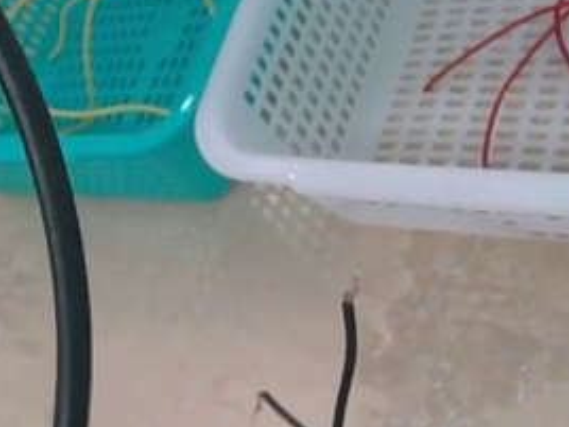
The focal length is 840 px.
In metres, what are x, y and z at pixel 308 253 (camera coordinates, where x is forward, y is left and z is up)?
(0.464, -0.013, -0.023)

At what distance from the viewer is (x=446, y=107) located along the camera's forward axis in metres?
0.476

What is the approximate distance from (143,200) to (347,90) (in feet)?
0.481

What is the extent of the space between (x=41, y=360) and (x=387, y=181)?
0.262 meters

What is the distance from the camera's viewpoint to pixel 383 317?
0.427 meters

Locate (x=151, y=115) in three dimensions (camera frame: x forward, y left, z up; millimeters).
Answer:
(563, 89, 64)

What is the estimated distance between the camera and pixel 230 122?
15.63 inches

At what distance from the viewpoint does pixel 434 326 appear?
415 millimetres

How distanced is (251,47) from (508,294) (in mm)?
173

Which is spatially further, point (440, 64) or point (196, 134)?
point (440, 64)

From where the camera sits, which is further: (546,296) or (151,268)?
(151,268)

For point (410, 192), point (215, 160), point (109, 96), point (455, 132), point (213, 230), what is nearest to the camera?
point (410, 192)

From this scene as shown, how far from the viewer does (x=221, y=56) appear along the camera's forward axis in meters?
0.412

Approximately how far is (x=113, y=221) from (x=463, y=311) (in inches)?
9.16

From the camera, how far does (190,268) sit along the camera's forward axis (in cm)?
48.8

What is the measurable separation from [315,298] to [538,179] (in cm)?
16.3

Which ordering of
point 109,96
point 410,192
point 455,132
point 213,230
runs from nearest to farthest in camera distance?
point 410,192 < point 455,132 < point 213,230 < point 109,96

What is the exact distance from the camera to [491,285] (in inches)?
16.37

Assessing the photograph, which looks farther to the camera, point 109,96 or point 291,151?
point 109,96

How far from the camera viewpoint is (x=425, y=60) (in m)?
0.500

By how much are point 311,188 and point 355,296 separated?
0.339 feet

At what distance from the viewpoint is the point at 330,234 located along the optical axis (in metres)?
0.466

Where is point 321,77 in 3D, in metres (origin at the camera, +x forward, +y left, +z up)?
(0.463, -0.019, 0.072)
